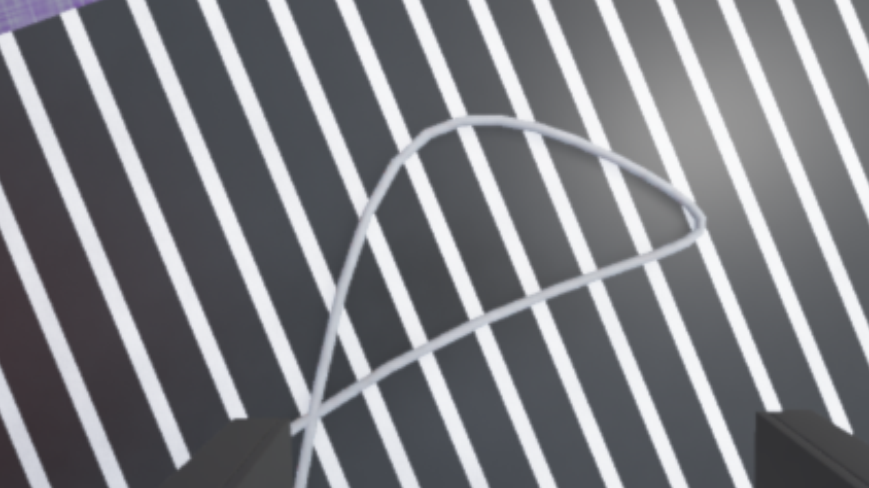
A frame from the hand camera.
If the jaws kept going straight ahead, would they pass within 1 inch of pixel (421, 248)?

no

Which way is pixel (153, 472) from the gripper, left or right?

For pixel (153, 472), it's left.

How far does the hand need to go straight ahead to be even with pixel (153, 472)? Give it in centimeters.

Roughly 6.3 centimeters.

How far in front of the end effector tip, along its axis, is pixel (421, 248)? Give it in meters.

Close to 0.076 meters.

